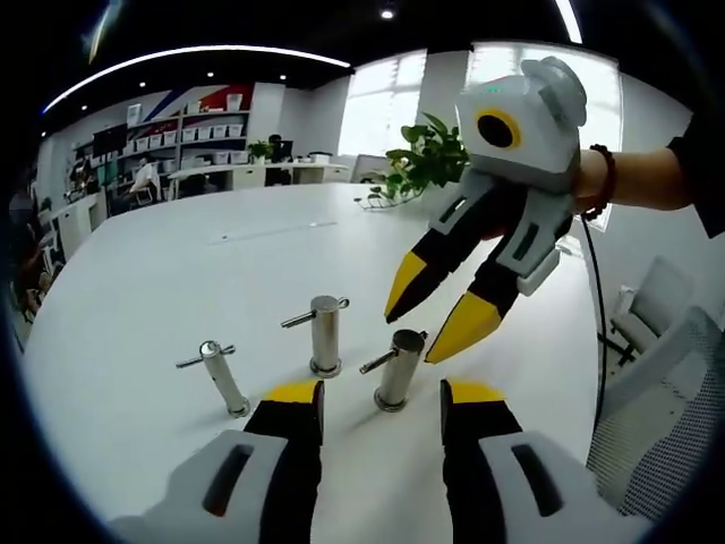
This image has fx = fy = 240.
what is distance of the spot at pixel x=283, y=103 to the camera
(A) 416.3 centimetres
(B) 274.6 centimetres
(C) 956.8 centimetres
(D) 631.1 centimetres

(A) 416.3 centimetres

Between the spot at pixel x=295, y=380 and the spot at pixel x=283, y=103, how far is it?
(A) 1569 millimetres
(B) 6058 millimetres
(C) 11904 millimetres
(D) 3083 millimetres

(B) 6058 millimetres

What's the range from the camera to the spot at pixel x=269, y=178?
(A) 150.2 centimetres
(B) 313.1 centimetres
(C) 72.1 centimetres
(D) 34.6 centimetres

(B) 313.1 centimetres

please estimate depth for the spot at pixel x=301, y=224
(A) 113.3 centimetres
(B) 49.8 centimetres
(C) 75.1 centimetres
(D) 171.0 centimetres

(B) 49.8 centimetres

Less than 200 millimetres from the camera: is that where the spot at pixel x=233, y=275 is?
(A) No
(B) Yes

(A) No

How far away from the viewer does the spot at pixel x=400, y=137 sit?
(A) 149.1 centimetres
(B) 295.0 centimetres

(B) 295.0 centimetres

